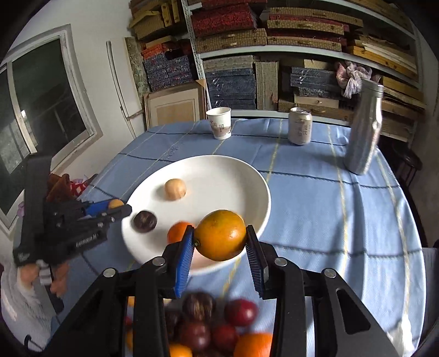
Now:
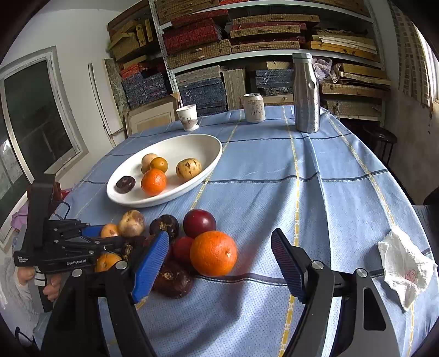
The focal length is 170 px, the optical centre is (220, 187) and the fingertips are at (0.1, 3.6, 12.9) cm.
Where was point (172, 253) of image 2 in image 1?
[211, 339]
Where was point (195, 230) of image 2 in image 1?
[238, 323]
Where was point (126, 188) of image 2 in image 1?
[145, 230]
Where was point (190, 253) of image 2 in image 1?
[234, 353]
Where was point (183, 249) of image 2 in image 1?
[224, 341]
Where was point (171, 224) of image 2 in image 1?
[209, 306]
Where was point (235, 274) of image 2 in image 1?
out of view
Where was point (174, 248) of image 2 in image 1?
[213, 333]
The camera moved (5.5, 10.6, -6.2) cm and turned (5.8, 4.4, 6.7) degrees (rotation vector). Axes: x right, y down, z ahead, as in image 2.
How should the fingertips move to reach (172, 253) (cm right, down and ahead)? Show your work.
In image 1: (211, 339)
Lens distortion: too large to triangulate
Depth ≈ 17.1 cm
Right of the camera ≈ -5.3 cm
Down from the camera ≈ 7.3 cm
Offset = (right, down, depth) - fingertips = (-5.3, 7.3, 17.1) - (0.1, 3.6, 12.9) = (-5.4, 3.7, 4.2) cm
Is that point where the fingertips would close? no
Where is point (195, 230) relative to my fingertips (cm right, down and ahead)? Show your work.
In image 1: (238, 323)
Lens distortion: too large to triangulate
Depth ≈ 18.4 cm
Right of the camera ≈ -2.8 cm
Down from the camera ≈ 4.8 cm
Offset = (right, down, depth) - fingertips = (-2.8, 4.8, 18.4) - (0.1, 3.6, 12.9) = (-2.9, 1.2, 5.5) cm
Is that point where the fingertips would close? no
